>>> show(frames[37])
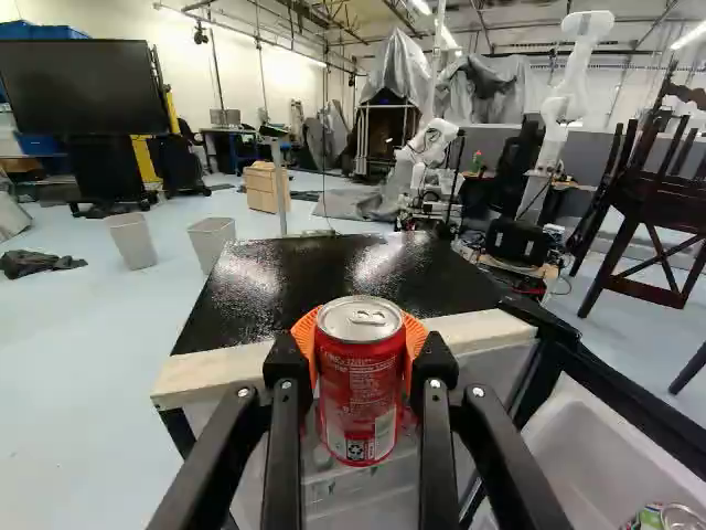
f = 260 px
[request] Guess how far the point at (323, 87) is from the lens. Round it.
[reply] about 27 feet
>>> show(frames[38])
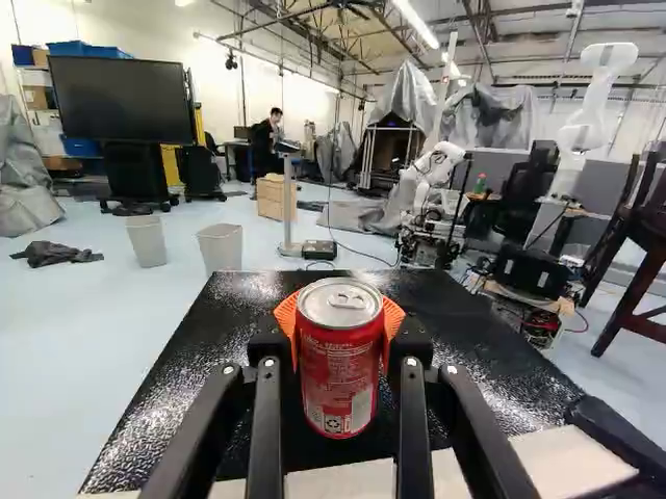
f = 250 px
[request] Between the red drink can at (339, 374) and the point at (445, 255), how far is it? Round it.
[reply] about 7 feet
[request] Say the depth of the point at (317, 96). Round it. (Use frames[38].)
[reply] about 26 feet
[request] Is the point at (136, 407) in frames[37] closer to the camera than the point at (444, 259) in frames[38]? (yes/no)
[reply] yes
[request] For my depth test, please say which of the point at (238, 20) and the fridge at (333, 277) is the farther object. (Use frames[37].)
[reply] the point at (238, 20)
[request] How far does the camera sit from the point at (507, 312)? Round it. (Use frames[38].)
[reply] about 5 feet
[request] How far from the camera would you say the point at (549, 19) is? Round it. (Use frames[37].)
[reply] about 19 feet
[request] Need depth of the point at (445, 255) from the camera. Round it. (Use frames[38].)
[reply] about 7 feet
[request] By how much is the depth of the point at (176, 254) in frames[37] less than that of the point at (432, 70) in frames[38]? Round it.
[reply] 15 feet
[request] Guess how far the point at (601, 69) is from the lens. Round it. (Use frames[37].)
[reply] about 19 feet
